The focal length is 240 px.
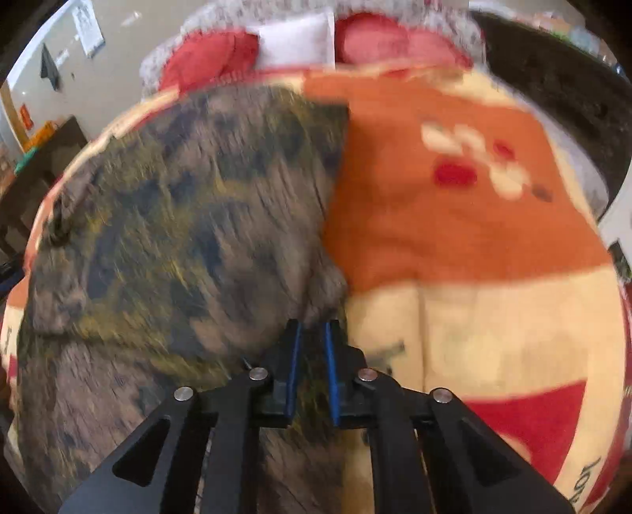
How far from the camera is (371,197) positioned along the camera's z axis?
0.153 metres

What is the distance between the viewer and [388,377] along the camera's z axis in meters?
0.074

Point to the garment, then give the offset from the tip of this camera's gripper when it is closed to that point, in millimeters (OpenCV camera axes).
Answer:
(178, 222), offset (-87, -63, 3)

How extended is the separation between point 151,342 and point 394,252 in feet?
0.495

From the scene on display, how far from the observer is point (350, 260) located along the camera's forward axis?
0.460 feet

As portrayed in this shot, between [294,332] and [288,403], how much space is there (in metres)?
0.038

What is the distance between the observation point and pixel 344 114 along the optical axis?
0.151 m

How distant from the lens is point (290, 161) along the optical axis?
136mm

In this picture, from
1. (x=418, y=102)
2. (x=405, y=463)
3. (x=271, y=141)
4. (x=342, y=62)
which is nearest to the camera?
(x=405, y=463)

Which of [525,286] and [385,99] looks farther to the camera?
[385,99]

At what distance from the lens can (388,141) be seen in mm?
159

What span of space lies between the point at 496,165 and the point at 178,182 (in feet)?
0.874

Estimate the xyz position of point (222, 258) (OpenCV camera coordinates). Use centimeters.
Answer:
(-4.7, -0.3, 11.4)

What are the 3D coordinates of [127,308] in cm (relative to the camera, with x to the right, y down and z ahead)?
(-11.7, 2.7, 11.5)

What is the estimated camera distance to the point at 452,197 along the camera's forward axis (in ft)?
0.463

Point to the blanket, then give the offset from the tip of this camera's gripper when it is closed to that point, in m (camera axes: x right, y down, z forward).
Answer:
[454,237], offset (0.089, -0.054, 0.010)

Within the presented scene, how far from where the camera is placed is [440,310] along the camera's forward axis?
0.446ft

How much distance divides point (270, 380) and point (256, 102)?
7.60 inches

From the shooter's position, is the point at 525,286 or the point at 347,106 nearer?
the point at 525,286
